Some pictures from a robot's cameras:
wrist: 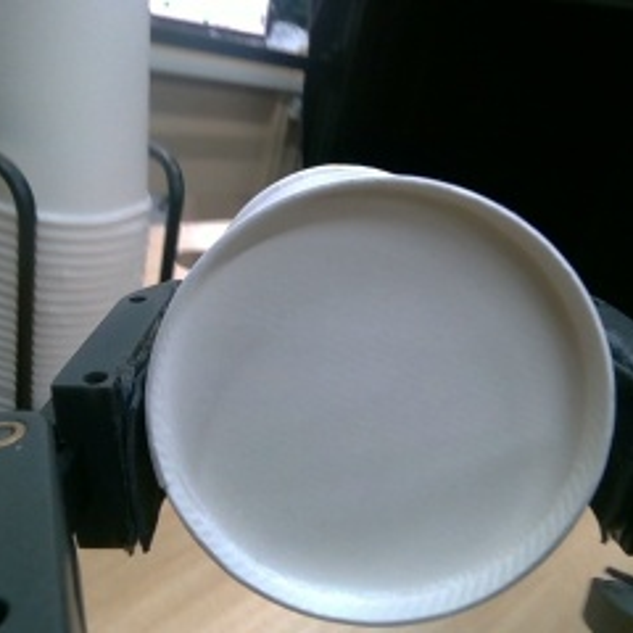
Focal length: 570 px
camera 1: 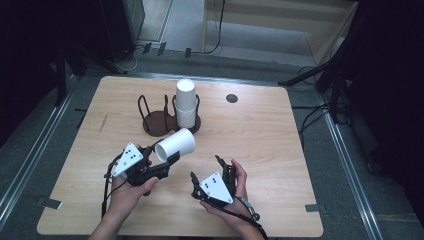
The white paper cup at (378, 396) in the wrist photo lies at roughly eight centimetres from the camera.
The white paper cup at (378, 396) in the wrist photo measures six centimetres across.
